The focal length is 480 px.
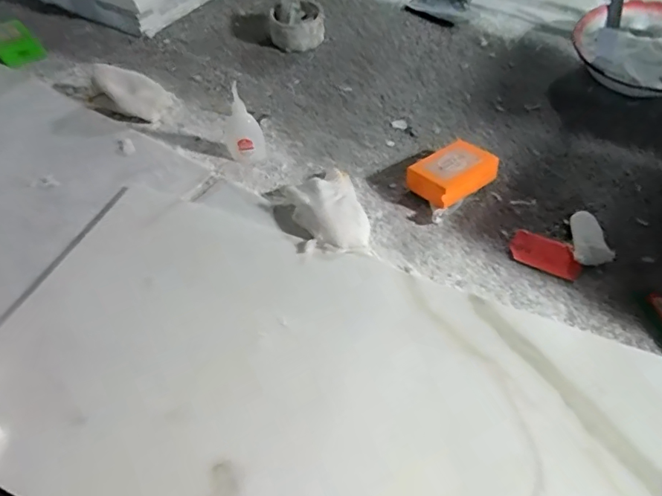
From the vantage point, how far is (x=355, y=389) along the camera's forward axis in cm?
40.9

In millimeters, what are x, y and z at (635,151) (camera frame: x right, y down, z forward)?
(379, -120, 602)

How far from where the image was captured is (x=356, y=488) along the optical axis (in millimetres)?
365

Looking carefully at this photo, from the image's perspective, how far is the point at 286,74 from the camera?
0.709m

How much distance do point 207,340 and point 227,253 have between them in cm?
9.2

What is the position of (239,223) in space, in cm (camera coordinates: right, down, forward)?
(-9.7, -2.6, 51.4)

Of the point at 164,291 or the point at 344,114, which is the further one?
the point at 344,114

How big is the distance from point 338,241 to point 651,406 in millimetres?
303

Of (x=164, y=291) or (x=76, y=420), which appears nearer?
(x=76, y=420)

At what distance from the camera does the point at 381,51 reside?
28.45 inches

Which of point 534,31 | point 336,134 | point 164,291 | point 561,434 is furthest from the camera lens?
point 534,31

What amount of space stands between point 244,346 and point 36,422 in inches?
6.91

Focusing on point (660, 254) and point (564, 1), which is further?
point (564, 1)

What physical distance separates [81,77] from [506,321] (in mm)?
682

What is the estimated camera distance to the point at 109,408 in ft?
1.318

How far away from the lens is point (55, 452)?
0.380 meters

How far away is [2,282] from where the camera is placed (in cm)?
50.7

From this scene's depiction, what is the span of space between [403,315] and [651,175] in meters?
0.377

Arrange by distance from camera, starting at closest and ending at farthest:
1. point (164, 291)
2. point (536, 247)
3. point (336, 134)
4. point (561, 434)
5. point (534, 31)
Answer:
point (561, 434) → point (164, 291) → point (536, 247) → point (336, 134) → point (534, 31)

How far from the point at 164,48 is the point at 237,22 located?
0.138m

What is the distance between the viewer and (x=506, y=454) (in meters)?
0.376

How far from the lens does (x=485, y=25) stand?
77.5cm

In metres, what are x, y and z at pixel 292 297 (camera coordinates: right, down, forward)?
(-0.037, 0.047, 0.461)
